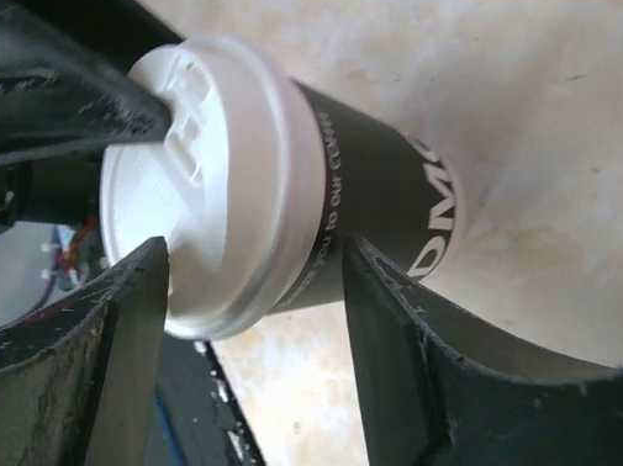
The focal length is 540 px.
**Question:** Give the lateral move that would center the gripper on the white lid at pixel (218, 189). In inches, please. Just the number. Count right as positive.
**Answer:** -0.4

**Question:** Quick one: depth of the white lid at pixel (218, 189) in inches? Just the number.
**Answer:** 5.2

